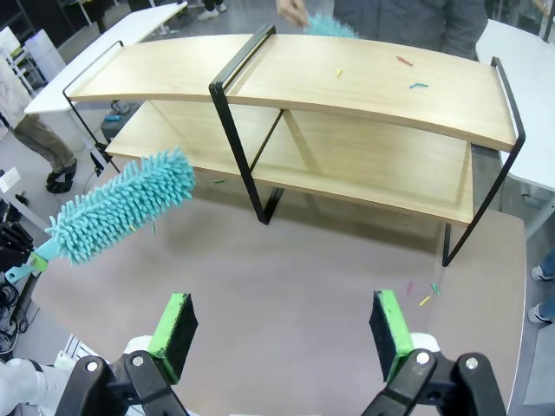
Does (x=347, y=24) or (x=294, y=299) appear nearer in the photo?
(x=294, y=299)

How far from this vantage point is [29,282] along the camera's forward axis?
179.8cm

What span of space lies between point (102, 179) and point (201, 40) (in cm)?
56.5

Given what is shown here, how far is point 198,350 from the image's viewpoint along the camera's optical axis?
562 millimetres

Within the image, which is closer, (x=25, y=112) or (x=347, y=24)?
(x=347, y=24)

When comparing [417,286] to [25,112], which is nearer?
[417,286]

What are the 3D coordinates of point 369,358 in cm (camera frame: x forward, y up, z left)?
(50.4, -25.8, -16.4)

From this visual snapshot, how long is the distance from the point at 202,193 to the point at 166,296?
27.1 centimetres

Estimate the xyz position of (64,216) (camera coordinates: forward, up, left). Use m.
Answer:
(0.461, -0.004, 0.372)

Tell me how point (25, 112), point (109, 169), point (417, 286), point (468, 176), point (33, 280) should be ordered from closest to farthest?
point (468, 176), point (417, 286), point (109, 169), point (25, 112), point (33, 280)

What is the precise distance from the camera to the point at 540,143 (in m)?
0.653

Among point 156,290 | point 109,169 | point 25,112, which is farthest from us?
point 25,112

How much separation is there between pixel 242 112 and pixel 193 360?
0.535 metres

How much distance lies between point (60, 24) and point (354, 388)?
6123 mm

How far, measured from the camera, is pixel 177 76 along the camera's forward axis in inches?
18.48

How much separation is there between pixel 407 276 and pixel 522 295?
0.267 m

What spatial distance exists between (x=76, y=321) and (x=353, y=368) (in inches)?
25.22

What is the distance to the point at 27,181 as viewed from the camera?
2.381m

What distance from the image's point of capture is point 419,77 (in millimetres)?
374

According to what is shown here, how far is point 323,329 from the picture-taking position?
1.799 ft

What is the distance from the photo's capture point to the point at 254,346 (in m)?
0.552

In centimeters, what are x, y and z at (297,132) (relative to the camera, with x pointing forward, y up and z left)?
(60.4, 16.1, -3.9)

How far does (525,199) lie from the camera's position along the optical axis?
4.624 ft
